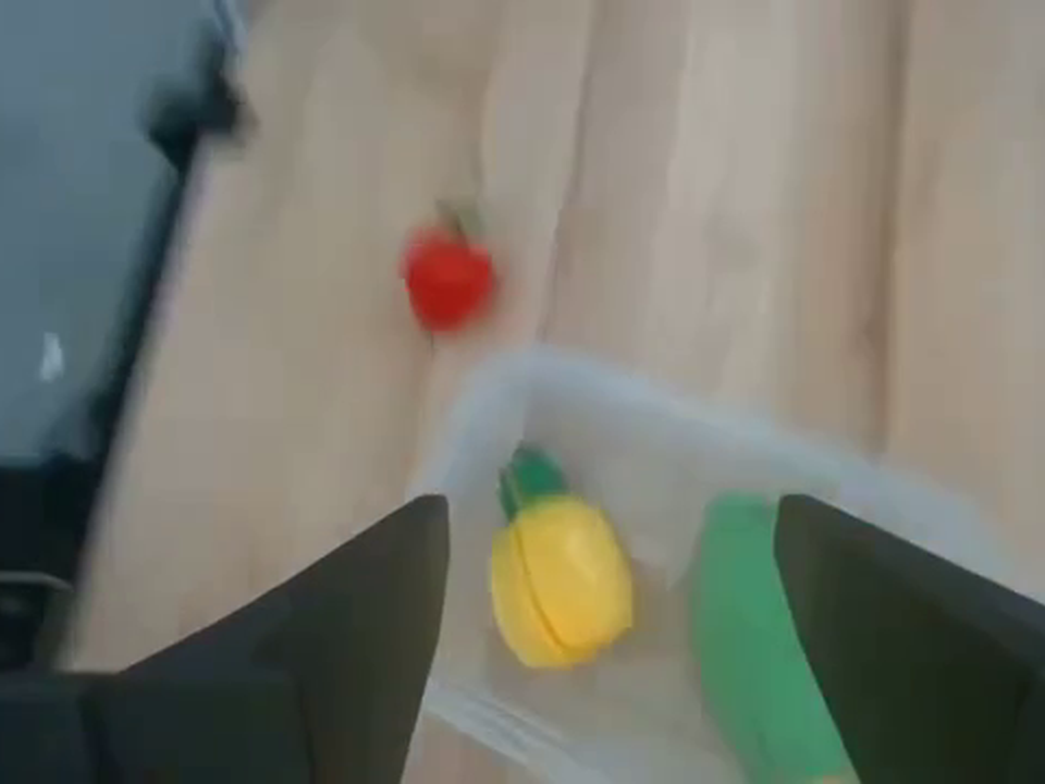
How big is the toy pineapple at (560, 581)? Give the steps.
Real size: about 7.0 cm
Edge pixels: (560, 478), (560, 669)
Size in the image = 669 - 478 = 191 px
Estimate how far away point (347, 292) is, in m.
0.33
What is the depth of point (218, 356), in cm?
33.5
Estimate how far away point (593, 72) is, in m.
0.33
